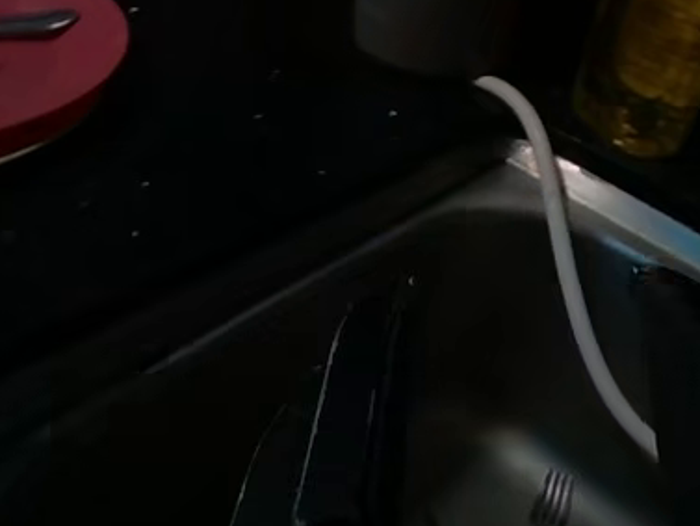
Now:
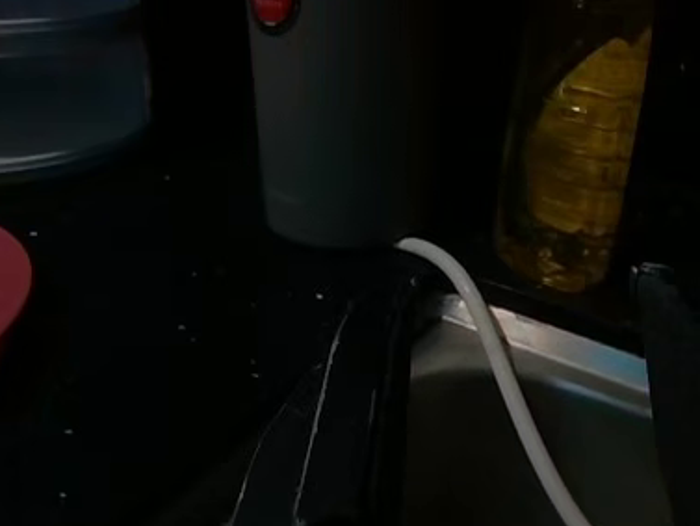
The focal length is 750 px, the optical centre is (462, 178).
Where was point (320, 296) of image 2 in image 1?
[393, 113]
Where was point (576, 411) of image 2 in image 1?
[620, 270]
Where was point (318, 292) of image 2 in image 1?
[392, 110]
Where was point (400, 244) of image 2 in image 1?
[478, 81]
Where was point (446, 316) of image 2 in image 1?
[511, 159]
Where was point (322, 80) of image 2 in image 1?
out of view
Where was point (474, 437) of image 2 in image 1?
[517, 276]
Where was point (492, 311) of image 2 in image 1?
[558, 162]
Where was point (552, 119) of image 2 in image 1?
out of view
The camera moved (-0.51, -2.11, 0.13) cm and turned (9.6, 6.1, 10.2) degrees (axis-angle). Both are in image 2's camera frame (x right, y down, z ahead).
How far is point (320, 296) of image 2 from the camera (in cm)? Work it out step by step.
Same point in image 1: (393, 113)
Lens distortion: small
Without the rotation = (393, 113) rotated by (-9.6, -6.1, -10.2) degrees = (312, 259)
Shift in y = 259 - 296 = -37 px
Pixels from centre = 259 - 178 = 81 px
Depth = (focal length · move down - pixels from centre · move ahead) / shift = (750 · (-2.11) - 81 · 0.13) / (-37) = (-1582.5 - 10.53) / (-37) = -1593.03 / (-37) = 43.1 cm
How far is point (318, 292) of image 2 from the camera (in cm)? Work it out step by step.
Same point in image 1: (392, 110)
Lens distortion: small
Without the rotation = (392, 110) rotated by (-9.6, -6.1, -10.2) degrees = (311, 256)
Shift in y = 256 - 292 = -36 px
Pixels from centre = 256 - 178 = 78 px
Depth = (focal length · move down - pixels from centre · move ahead) / shift = (750 · (-2.11) - 78 · 0.13) / (-36) = (-1582.5 - 10.14) / (-36) = -1592.64 / (-36) = 44.2 cm
